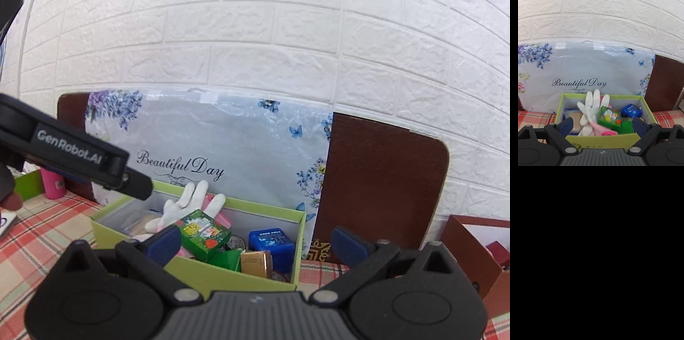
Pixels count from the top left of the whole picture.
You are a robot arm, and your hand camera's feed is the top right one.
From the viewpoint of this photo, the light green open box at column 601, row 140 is 231 mm away.
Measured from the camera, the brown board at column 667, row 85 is 381 mm away.
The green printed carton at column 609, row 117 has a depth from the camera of 284 mm.
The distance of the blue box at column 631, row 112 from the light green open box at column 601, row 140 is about 154 mm.
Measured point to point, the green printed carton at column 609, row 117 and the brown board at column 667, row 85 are 277 mm apart.
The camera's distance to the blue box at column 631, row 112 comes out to 342 mm.
